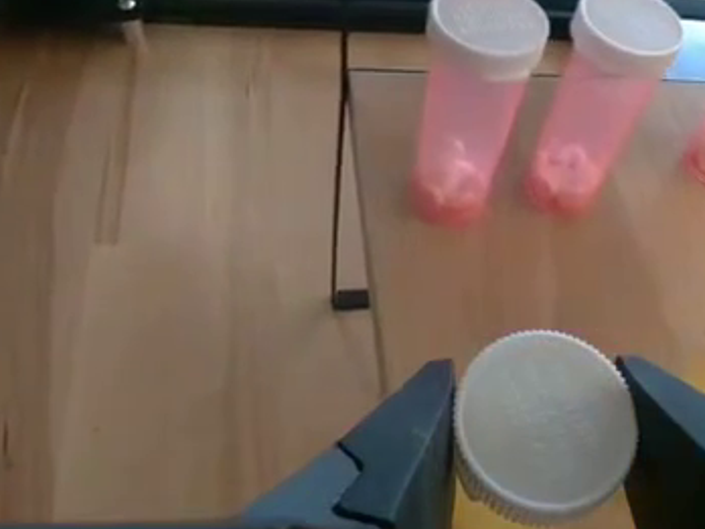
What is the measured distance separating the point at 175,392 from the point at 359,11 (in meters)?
0.284

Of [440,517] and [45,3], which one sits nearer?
[440,517]

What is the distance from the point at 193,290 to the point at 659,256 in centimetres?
23.1

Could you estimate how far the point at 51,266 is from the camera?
1.140ft

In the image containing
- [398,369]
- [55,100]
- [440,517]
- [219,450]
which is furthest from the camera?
[55,100]

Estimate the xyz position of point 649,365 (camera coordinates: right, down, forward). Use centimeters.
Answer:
(4.6, 1.6, 9.6)

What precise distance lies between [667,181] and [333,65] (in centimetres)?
28.4

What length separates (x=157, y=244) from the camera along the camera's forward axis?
1.171ft

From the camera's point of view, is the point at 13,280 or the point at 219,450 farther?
the point at 13,280

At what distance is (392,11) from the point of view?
461 millimetres

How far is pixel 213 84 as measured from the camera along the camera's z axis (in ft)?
1.395

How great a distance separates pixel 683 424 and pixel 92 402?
28.3 cm

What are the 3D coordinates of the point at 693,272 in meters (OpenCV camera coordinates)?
(0.101, 0.002, 0.182)

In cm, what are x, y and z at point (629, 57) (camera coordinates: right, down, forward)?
(6.2, -4.7, 14.0)

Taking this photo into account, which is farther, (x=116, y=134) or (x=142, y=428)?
(x=116, y=134)

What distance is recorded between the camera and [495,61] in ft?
0.449

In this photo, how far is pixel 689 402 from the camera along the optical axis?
0.265 ft

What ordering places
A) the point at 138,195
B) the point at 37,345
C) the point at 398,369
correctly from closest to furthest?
the point at 398,369
the point at 37,345
the point at 138,195

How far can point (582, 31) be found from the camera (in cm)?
14.5

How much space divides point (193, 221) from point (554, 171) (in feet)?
0.756

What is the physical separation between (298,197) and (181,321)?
9.4 cm

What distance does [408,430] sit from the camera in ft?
0.256

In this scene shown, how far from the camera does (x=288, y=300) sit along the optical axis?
342 millimetres
